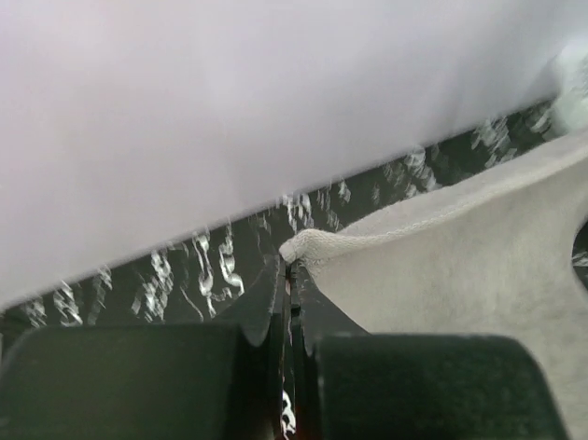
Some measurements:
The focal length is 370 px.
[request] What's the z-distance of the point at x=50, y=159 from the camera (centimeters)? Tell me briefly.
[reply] The point at x=50, y=159 sits 39.3 centimeters from the camera.
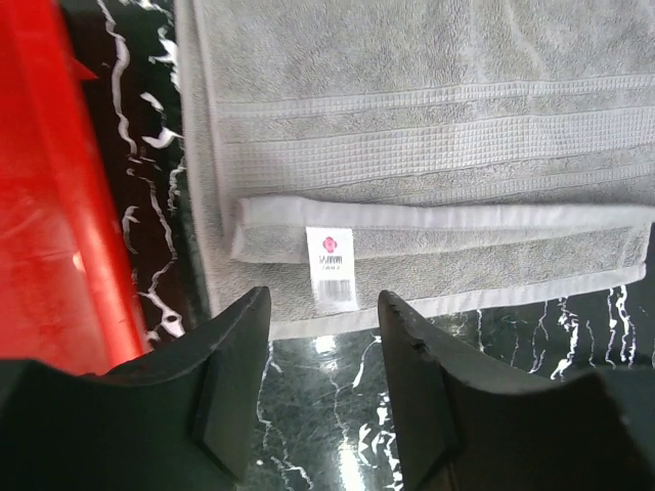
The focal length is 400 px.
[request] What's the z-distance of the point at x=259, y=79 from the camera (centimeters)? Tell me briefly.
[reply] The point at x=259, y=79 sits 23.1 centimeters from the camera.
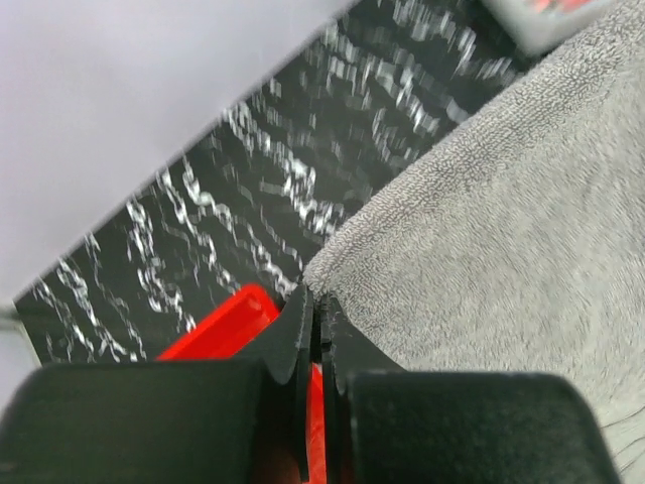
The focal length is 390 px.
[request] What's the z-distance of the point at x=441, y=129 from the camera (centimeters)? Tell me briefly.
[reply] The point at x=441, y=129 sits 57.9 centimeters from the camera.
